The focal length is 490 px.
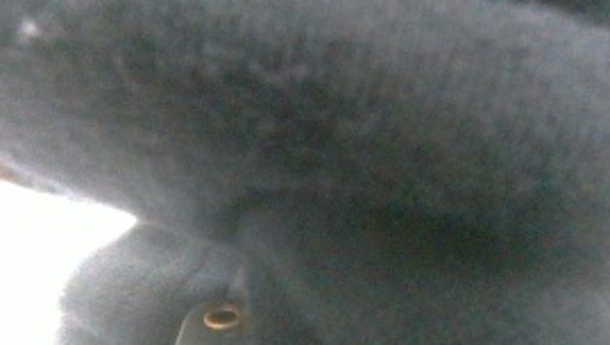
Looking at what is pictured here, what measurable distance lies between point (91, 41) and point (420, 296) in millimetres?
51

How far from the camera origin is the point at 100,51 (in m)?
0.061

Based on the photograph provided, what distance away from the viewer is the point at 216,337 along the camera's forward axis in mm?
73

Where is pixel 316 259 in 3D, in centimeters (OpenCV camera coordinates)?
(0.1, 1.1, 6.3)

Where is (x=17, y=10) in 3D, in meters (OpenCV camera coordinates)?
(-0.035, -0.020, 0.063)

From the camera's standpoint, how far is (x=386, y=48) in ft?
0.188

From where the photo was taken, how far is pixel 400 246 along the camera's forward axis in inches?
2.44

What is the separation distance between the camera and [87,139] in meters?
0.066

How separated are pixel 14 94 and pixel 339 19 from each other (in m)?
0.043

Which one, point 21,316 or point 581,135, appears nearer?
point 581,135

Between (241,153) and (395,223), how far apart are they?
0.071 ft

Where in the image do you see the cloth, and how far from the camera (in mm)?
[386,164], 59 mm

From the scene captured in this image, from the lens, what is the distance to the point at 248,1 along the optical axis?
60mm

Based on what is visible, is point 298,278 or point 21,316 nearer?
point 298,278

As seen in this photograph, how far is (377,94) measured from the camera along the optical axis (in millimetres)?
57

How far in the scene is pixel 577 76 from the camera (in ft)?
0.187

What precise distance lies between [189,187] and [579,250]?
51 mm

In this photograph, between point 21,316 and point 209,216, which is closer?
point 209,216
